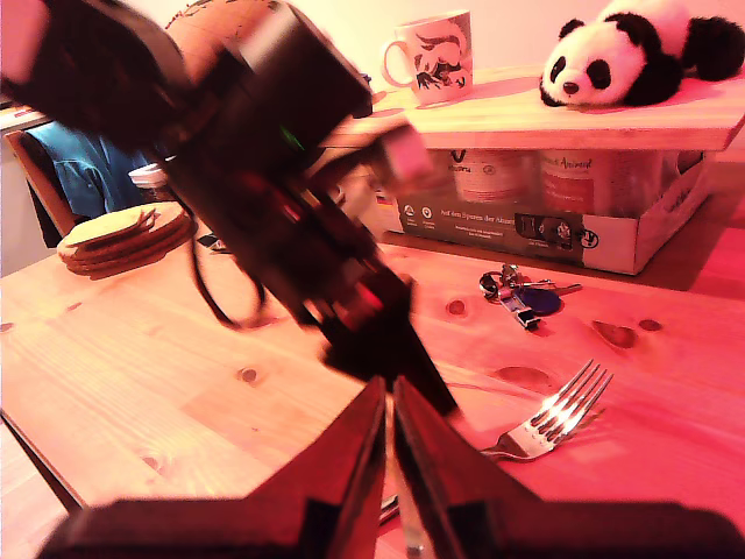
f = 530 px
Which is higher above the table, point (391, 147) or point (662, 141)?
point (391, 147)
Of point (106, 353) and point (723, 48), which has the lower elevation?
point (106, 353)
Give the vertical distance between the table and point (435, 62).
18.6 cm
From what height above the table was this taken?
26.3 cm
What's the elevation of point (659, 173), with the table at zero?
7.9 cm
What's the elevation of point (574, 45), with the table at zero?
19.4 cm
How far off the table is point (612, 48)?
18.8 cm
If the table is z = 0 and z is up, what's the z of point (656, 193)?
6.3 cm
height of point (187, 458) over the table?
0.0 cm
